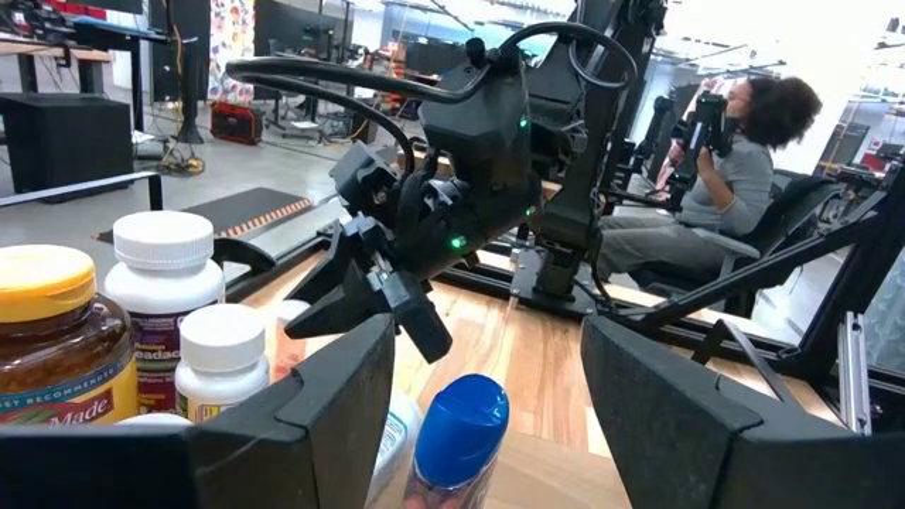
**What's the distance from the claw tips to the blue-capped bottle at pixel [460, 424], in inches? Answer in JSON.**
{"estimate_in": 5.0}

